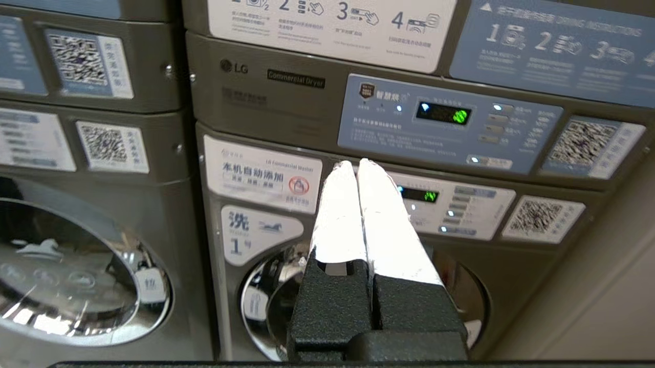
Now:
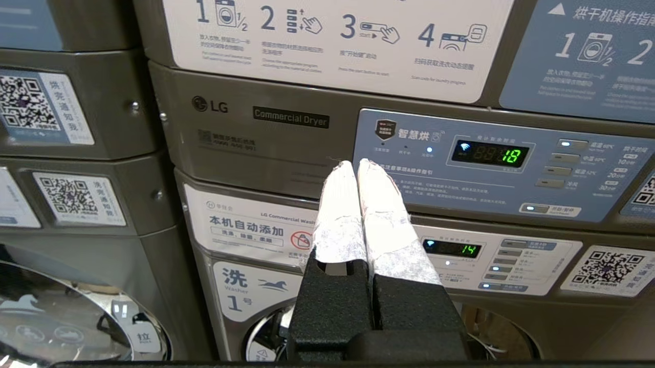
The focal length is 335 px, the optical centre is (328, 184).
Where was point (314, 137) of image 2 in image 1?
[313, 95]
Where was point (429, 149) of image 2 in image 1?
[398, 108]
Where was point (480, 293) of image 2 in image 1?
[439, 237]
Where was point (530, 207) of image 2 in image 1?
[474, 159]
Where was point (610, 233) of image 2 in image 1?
[535, 184]
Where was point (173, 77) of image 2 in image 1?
[207, 44]
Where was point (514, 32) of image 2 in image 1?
[458, 21]
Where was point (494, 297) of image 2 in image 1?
[451, 240]
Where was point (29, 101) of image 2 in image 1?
[86, 59]
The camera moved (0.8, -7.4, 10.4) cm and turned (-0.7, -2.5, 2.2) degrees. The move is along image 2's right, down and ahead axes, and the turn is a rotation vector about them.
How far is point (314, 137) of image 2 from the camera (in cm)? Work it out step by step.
In image 1: (313, 95)
Lens distortion: small
Without the rotation = (313, 95) rotated by (0.7, 2.5, -2.2) degrees = (324, 91)
Shift in y = 91 - 137 = -46 px
Pixels from centre = 91 - 184 = -93 px
Depth = (focal length × move down - pixels from centre × move ahead) / shift = (335 × (-7.4) - (-93) × 10.4) / (-46) = (-2479 - (-967.2)) / (-46) = -1511.8 / (-46) = 32.9 cm
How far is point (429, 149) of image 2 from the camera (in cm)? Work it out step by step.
In image 1: (398, 108)
Lens distortion: small
Without the rotation = (398, 108) rotated by (0.7, 2.5, -2.2) degrees = (411, 100)
Shift in y = 100 - 149 = -49 px
Pixels from centre = 100 - 184 = -84 px
Depth = (focal length × move down - pixels from centre × move ahead) / shift = (335 × (-7.4) - (-84) × 10.4) / (-49) = (-2479 - (-873.6)) / (-49) = -1605.4 / (-49) = 32.8 cm
